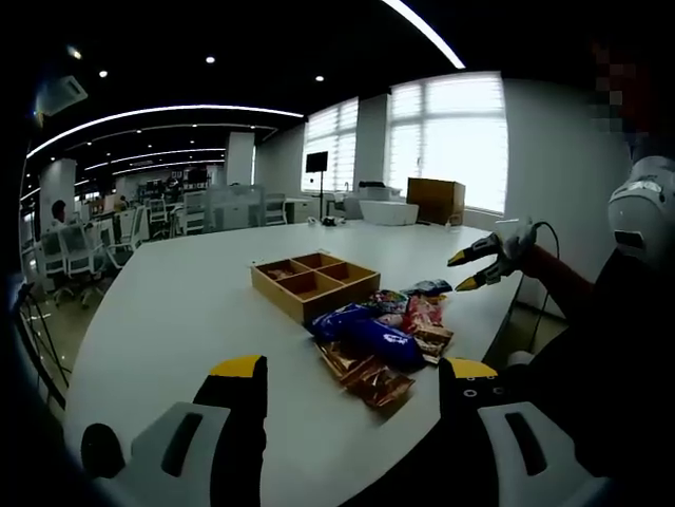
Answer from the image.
Of the point at (304, 361) and the point at (161, 220), the one sitting further away is the point at (161, 220).
Measured from the camera, the point at (267, 297) is 1.4 feet away.
The point at (401, 223) sits 4.9 feet from the camera.
In the depth comparison of the point at (213, 198) and the point at (385, 284), the closer one is the point at (385, 284).
